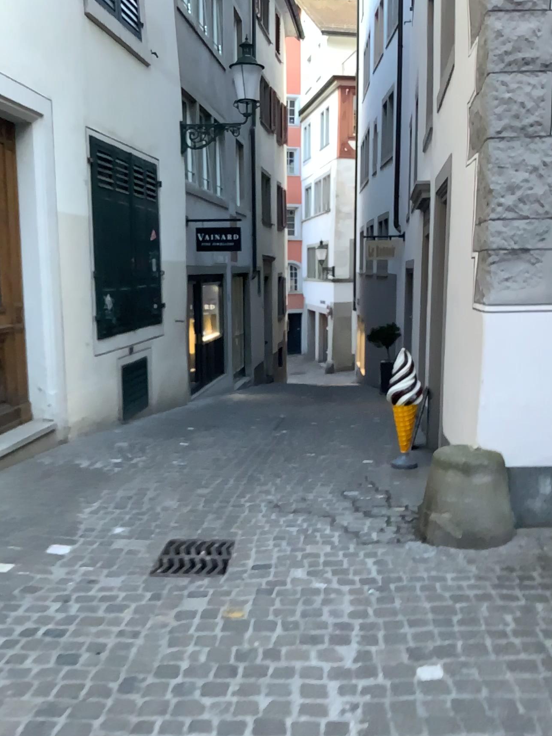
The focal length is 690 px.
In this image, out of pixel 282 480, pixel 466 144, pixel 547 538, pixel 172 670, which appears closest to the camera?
pixel 172 670

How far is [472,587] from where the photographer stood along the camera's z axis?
2.99 metres

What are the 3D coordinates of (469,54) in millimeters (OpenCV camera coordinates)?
(1111, -1799, 3948)

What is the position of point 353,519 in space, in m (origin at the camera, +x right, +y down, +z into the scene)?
(0.45, 0.89, 4.04)

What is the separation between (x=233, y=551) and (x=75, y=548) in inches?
32.8

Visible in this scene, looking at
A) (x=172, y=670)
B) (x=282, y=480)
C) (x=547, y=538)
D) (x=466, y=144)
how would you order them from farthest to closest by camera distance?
(x=282, y=480) → (x=466, y=144) → (x=547, y=538) → (x=172, y=670)

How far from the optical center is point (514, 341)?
3.54 metres

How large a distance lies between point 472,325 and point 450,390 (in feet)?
3.38

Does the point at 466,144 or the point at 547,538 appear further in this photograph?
the point at 466,144

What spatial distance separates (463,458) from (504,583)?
29.3 inches

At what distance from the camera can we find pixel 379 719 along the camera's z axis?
6.88 ft

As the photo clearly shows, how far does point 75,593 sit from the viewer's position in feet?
10.2

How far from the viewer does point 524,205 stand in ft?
11.4

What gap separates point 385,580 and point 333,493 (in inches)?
58.1

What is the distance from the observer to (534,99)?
3378mm

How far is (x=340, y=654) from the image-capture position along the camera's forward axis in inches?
98.1

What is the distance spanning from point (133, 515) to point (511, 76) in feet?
10.5

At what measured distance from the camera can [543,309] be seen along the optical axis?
11.6 feet

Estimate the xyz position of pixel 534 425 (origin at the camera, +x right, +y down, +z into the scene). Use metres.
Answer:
(1.35, 0.30, 3.59)

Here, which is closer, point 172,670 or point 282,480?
point 172,670

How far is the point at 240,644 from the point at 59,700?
2.19 ft

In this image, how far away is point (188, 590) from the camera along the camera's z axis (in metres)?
3.14
